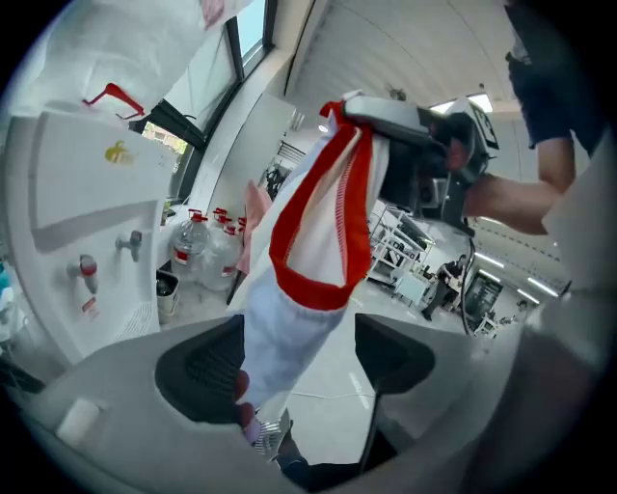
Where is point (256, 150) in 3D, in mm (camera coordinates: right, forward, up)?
(-478, 1309, 987)

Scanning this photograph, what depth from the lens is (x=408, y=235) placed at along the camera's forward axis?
3.464 metres

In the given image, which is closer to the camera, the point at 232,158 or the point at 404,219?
the point at 232,158

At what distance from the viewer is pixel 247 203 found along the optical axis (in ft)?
2.884

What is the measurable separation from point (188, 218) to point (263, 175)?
897 mm

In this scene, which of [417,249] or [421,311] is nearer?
[421,311]

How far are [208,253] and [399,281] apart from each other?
3637 mm

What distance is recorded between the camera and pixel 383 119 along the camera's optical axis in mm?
104

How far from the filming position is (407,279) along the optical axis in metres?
2.900

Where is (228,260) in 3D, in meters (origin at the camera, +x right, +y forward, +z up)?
(-0.529, 0.971, -0.103)

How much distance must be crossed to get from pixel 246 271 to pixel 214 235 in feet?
1.164

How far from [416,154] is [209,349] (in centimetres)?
21.8

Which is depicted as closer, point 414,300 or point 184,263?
point 184,263

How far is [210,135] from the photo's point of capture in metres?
1.125

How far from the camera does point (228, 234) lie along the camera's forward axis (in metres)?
0.962

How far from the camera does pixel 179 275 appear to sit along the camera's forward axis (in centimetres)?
88.4

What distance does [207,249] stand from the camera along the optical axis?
92.2cm

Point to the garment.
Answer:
(308, 240)
